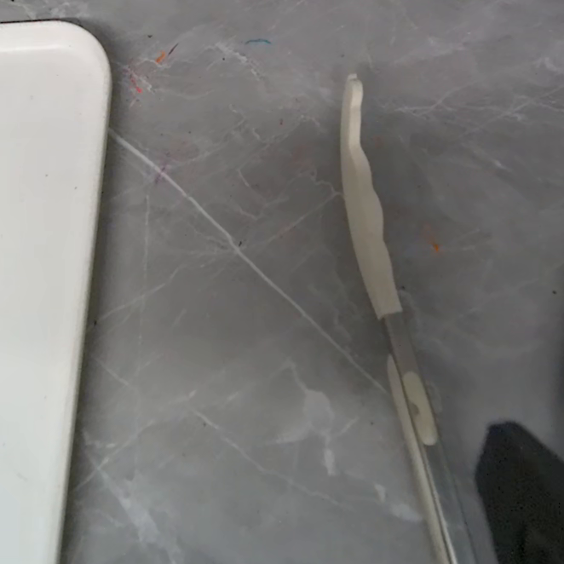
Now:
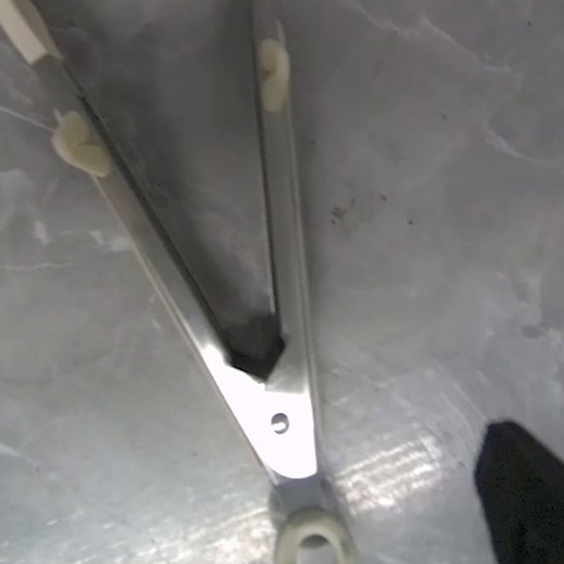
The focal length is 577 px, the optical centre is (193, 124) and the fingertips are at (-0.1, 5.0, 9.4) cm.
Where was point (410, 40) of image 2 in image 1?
out of view
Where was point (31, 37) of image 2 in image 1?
[393, 297]
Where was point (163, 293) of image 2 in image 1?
out of view
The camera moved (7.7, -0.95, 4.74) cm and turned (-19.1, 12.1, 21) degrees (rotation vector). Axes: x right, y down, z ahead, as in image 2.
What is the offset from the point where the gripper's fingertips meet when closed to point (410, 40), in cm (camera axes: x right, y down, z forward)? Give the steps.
In image 1: out of view, so can't triangulate
Depth ~ 19.1 cm
Right of the camera ~ 7.1 cm
Down from the camera ~ -2.6 cm
From the fingertips = (right, down, depth) - fingertips = (7.1, -2.6, 19.1) - (-0.1, 5.0, 9.4) = (7.2, -7.6, 9.7) cm
Would the fingertips close on that exact spot? no
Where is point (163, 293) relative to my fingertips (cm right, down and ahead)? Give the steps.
In image 1: out of view, so can't triangulate
Depth ~ 18.5 cm
Right of the camera ~ -1.0 cm
Down from the camera ~ 5.1 cm
From the fingertips = (right, down, depth) - fingertips = (-1.0, 5.1, 18.5) - (-0.1, 5.0, 9.4) = (-0.9, 0.1, 9.1) cm
Would the fingertips close on that exact spot? no
